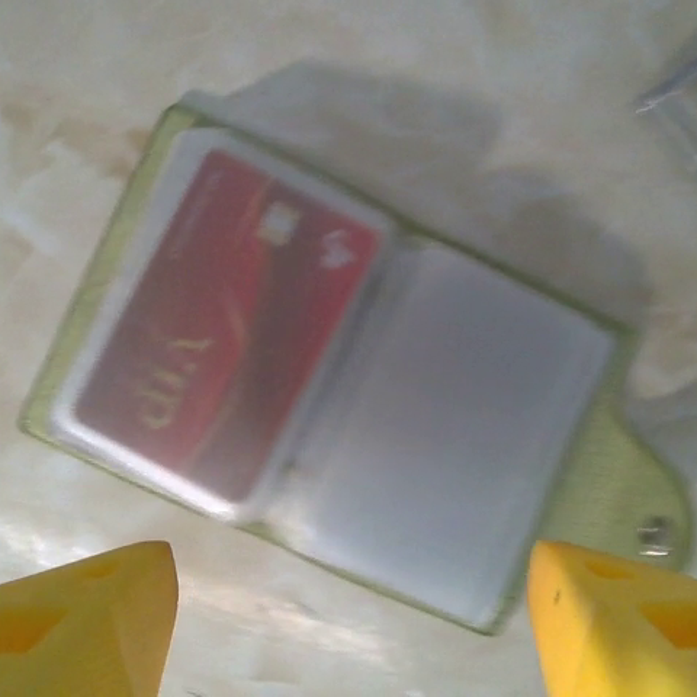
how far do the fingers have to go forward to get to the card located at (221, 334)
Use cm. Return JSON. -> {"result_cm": 7.8}
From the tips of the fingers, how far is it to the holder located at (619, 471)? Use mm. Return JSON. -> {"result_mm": 117}
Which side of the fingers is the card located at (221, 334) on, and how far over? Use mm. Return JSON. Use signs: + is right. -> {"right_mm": -36}
